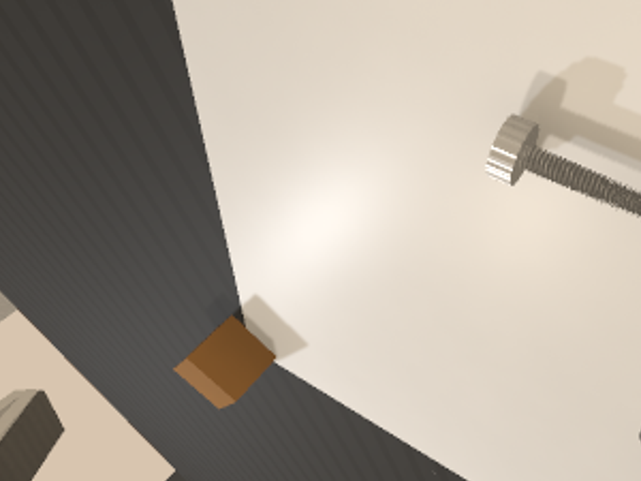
| the block seen at (225,364) farther than the bolt seen at (522,154) by | 22.8 centimetres. |
| the spot at pixel (58,45) farther than the spot at pixel (236,112) by | 5.9 centimetres. |
| the spot at pixel (84,30) farther than the spot at pixel (340,43) by | 9.6 centimetres. |
